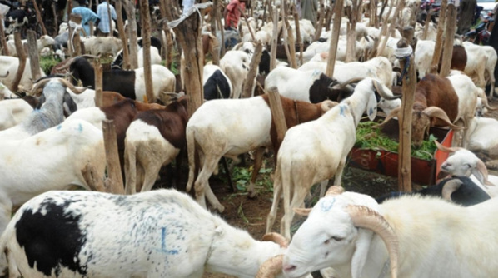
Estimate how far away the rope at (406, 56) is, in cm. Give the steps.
Opposite edges: (397, 47), (406, 75)
Real size ≈ 32.1 cm
Apparent size = √((406 − 397)² + (75 − 47)²) = 29 px
Focal length ≈ 460 px
Depth = focal length × real size ÷ apparent size = 460 × 32.1 ÷ 29 = 509.2 cm
